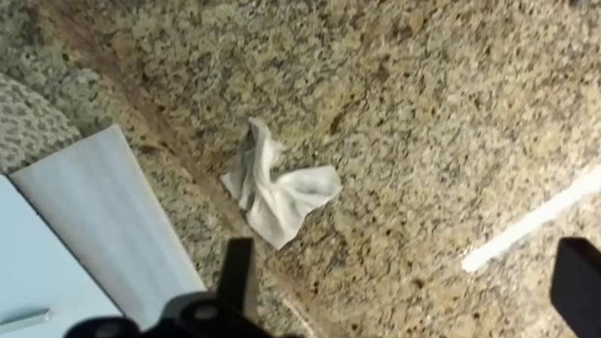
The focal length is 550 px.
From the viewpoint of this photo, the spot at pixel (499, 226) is 71.4 centimetres away.
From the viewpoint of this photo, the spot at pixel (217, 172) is 70.0 centimetres away.
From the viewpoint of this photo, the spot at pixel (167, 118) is 69.0 centimetres away.
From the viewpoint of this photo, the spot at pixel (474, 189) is 70.7 centimetres away.
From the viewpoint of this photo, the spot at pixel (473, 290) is 72.8 centimetres away.
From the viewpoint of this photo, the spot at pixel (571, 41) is 67.8 centimetres away.
